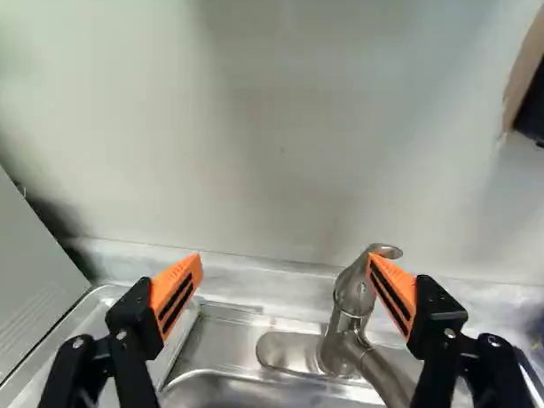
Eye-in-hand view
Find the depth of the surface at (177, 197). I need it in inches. Depth: 14.0 inches.
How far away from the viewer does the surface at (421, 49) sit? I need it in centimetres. Close to 19.5 centimetres.
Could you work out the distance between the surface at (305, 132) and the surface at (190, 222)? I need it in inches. The distance is about 9.8 inches.
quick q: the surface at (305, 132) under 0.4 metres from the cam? yep
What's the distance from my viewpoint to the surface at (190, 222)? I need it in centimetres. 37.9 centimetres or so.
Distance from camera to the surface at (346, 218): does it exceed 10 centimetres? yep
